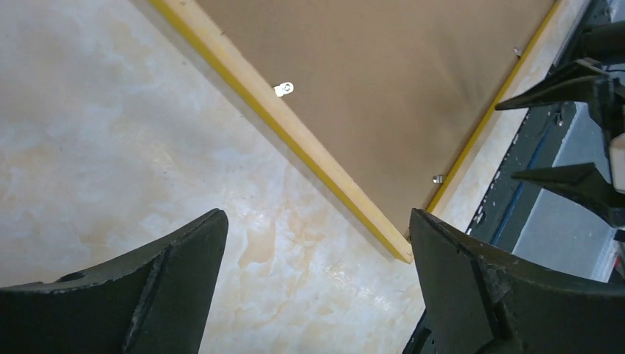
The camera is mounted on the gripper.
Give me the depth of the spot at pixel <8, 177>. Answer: 16.9cm
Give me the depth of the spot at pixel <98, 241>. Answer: 19.5cm
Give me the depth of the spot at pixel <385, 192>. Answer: 31.8cm
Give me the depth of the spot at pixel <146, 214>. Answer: 20.8cm
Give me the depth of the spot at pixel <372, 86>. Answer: 29.6cm
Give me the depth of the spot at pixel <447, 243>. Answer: 10.4cm
